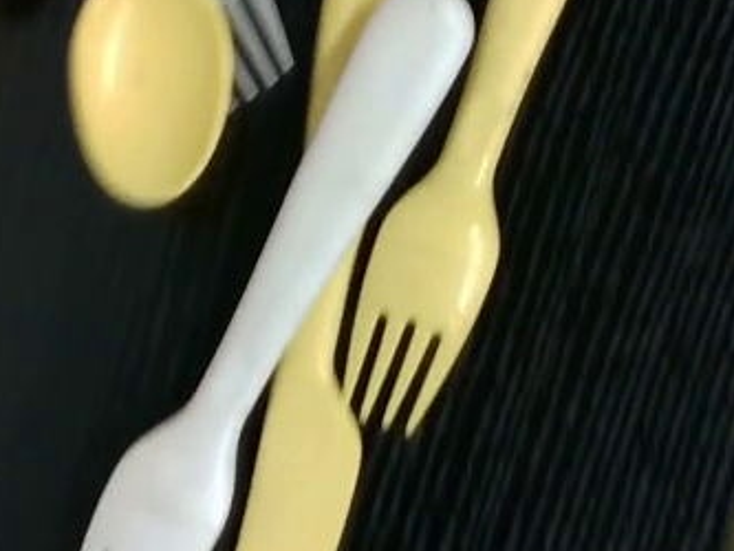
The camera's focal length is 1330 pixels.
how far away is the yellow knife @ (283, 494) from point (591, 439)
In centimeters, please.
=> 6.8 centimeters
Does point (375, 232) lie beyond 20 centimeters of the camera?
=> Yes
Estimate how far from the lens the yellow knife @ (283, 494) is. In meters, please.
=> 0.289 meters
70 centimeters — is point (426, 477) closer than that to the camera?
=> Yes
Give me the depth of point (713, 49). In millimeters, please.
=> 293 millimeters
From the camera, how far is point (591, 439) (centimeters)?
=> 29.2 centimeters
